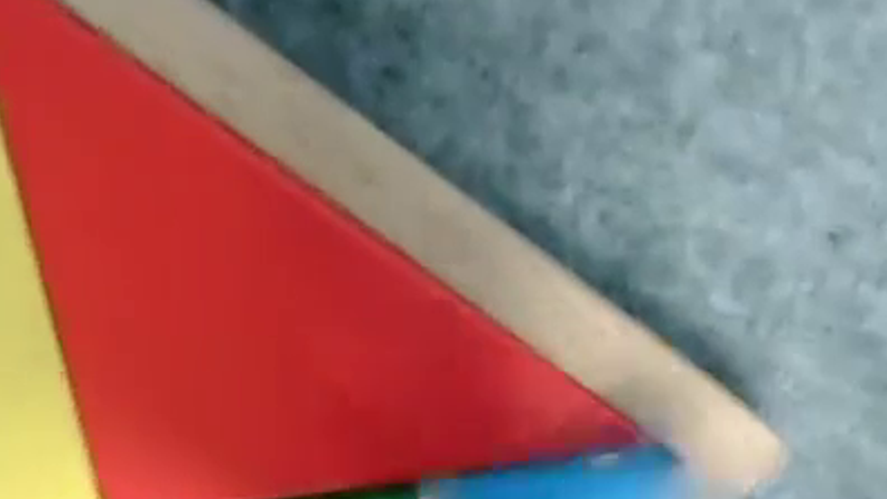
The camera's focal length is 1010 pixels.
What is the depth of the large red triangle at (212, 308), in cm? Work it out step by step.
Actual size ≈ 4.4 cm
Endpoints: (94, 469), (304, 183)
Size in pixels = √((304 − 94)² + (469 − 183)²) = 355 px
Distance from the camera = focal length × actual size ÷ size in pixels = 1010 × 4.4 ÷ 355 = 12.5 cm
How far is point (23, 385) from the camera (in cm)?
12.2
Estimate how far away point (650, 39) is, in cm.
12.0
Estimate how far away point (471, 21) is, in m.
0.119
